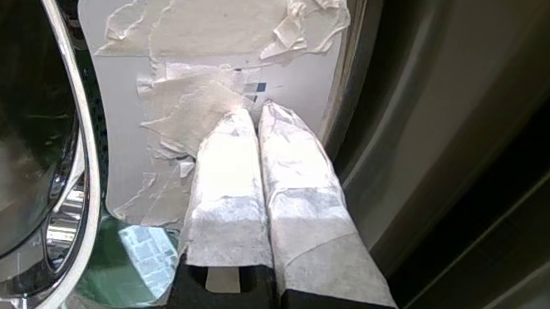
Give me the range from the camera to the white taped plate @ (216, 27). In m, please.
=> ~0.128 metres
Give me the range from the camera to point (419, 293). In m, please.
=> ~0.318 metres
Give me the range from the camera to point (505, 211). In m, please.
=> ~0.243 metres
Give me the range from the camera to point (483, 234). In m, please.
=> ~0.260 metres
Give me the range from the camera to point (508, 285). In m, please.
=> ~0.258 metres
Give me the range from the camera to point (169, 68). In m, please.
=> ~0.134 metres
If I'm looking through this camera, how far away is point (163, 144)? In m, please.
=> ~0.149 metres
